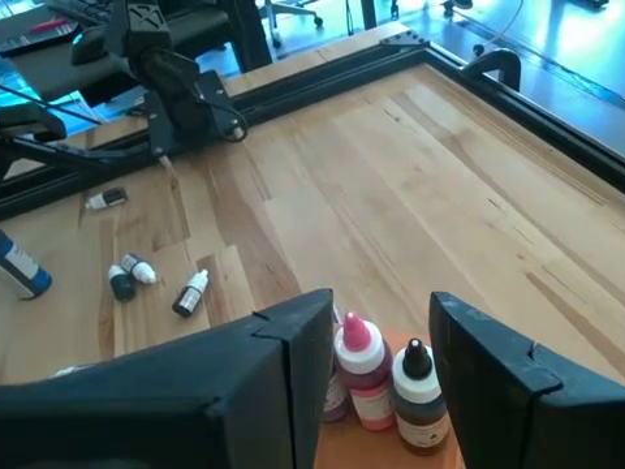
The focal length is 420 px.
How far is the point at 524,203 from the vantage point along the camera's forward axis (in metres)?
0.404

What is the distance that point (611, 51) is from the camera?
217.7 cm

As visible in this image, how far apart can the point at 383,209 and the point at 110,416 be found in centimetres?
42.2

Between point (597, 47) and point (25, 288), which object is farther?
point (597, 47)

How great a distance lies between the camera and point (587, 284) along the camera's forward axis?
1.075ft

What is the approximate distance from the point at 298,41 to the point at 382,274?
2928 mm

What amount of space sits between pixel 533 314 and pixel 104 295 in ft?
1.346

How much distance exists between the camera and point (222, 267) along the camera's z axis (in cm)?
44.2

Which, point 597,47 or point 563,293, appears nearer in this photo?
point 563,293

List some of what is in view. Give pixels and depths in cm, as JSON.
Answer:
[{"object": "floor", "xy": [599, 54], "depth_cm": 218.0}]

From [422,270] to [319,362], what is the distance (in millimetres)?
312

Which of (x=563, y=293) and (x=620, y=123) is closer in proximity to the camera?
(x=563, y=293)

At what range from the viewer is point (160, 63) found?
52.8cm

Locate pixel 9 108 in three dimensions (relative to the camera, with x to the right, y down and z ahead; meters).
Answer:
(-0.273, -0.114, 0.404)

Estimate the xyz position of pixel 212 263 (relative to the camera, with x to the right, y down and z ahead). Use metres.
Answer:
(-0.102, 0.031, 0.449)

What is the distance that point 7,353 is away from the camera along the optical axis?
427mm

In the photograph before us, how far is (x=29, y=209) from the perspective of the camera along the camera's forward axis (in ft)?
1.960

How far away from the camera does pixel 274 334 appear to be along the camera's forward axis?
0.072m
